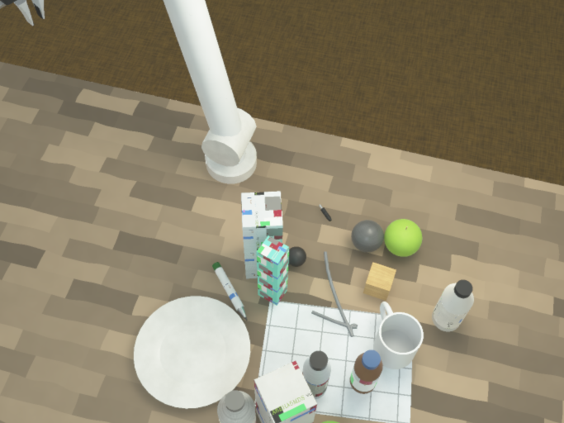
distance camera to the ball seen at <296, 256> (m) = 1.34
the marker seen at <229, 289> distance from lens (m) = 1.33
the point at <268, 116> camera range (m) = 2.39
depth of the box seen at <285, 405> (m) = 1.04
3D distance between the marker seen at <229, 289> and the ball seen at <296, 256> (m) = 0.14
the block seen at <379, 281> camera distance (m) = 1.30
